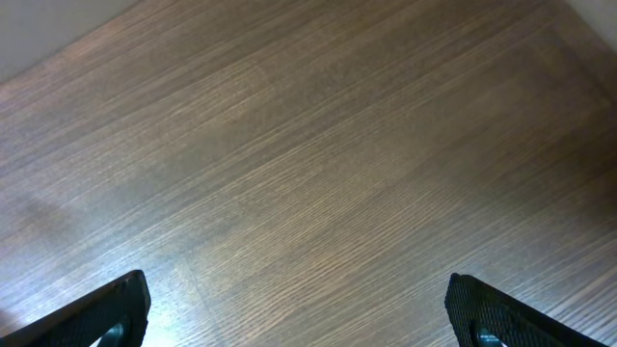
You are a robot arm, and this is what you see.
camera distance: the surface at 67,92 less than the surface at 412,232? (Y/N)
N.

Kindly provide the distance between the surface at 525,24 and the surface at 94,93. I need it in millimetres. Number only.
475

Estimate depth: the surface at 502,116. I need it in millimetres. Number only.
314

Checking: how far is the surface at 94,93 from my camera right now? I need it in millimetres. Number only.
345

